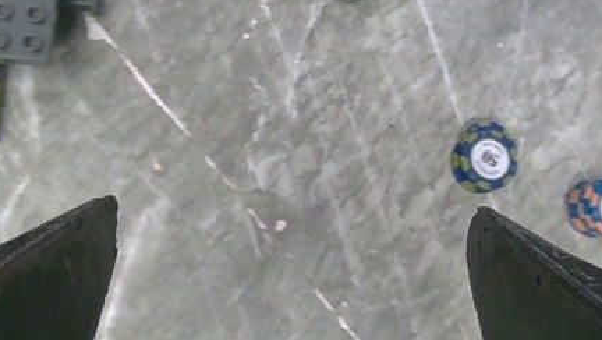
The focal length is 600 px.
Q1. Of pixel column 77, row 21 and pixel column 510, row 337, which lies nearer to the camera?
A1. pixel column 510, row 337

Q2. How far does pixel column 353, row 277 sit from pixel column 151, row 254 (m)? Leave out the unit.
A2. 0.121

Q3. What's the additional depth of pixel column 566, row 223 compared with pixel column 151, row 254 (m)? Leave out the unit.
A3. 0.057

Q4. How far is pixel column 428, row 321 from where the picture was taken (m)? Leave out the unit.
A4. 0.376

Q5. what depth is pixel column 126, row 109 at
I need it in m. Leave out the unit.
A5. 0.360

